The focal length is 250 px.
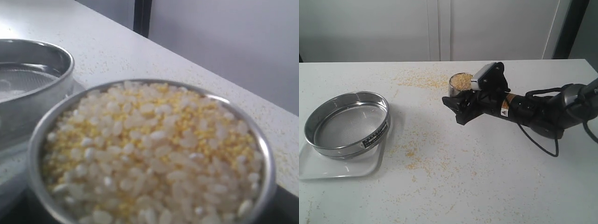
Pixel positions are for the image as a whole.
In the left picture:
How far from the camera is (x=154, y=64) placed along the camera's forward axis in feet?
1.642

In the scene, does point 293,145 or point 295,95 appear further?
point 295,95

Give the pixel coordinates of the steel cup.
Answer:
[32, 150]

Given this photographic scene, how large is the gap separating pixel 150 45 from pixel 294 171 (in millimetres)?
408

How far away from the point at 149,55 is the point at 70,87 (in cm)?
25.6

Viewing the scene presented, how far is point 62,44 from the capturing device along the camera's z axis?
547 mm

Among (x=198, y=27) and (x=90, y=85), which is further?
(x=198, y=27)

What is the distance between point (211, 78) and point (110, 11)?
938 mm

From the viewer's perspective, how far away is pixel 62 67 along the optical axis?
393mm

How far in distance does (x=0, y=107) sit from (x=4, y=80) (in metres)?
0.166

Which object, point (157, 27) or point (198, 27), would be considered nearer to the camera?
point (198, 27)

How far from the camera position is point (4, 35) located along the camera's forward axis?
0.558m

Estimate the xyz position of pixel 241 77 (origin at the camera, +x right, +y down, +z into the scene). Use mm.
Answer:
(341, -127, 925)

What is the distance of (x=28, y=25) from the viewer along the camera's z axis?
0.626m

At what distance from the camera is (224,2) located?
2.912 ft

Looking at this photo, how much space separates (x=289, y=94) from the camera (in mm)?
809

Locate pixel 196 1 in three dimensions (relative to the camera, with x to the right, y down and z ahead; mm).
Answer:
(185, -438, 979)

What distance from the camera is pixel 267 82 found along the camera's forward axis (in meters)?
0.857
